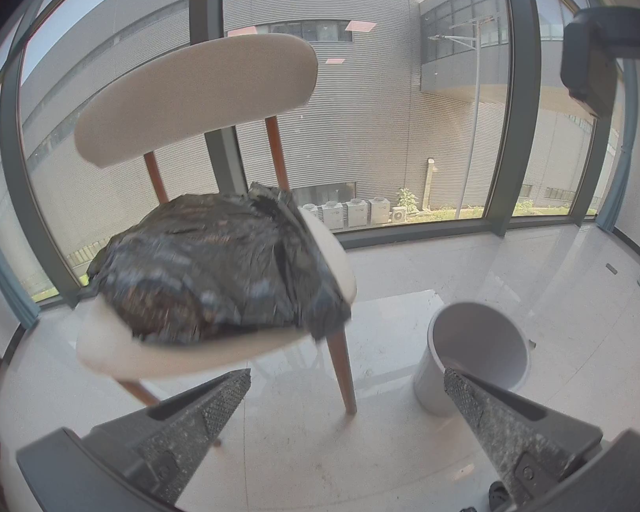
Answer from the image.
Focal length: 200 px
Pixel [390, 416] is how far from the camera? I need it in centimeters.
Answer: 40.2 cm
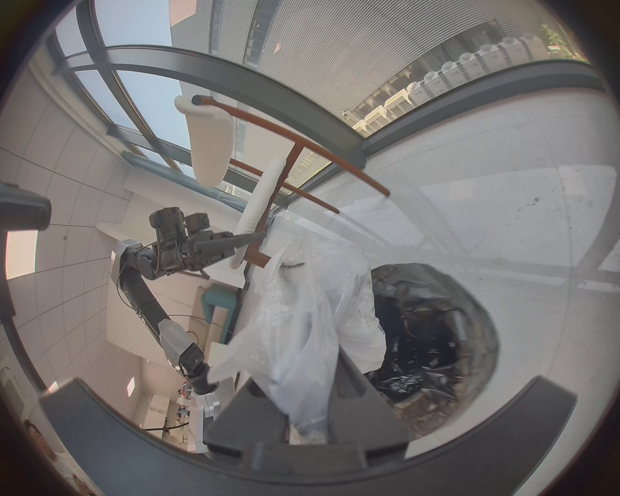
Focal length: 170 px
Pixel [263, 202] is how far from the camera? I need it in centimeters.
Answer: 38.3 cm
